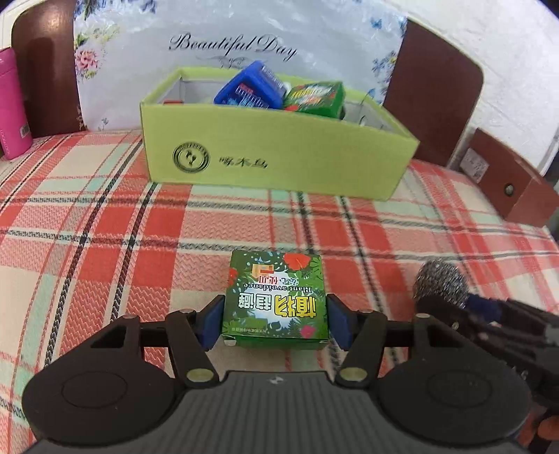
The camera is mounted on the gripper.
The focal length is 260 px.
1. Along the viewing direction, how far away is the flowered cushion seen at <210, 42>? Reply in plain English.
The flowered cushion seen at <210, 42> has a depth from the camera of 266 mm.
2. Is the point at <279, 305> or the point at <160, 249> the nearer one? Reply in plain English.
In the comparison between the point at <279, 305> and the point at <160, 249>, the closer to the camera is the point at <279, 305>.
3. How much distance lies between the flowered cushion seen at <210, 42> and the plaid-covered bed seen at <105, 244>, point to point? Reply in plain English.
A straight line from the flowered cushion seen at <210, 42> to the plaid-covered bed seen at <105, 244> would be 282 mm long.
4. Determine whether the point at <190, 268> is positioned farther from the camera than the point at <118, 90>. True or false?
False.
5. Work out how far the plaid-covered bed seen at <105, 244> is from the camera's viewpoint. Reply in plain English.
The estimated depth of the plaid-covered bed seen at <105, 244> from the camera is 188 mm.
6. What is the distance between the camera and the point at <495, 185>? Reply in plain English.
Looking through the camera, the point at <495, 185> is about 369 mm away.
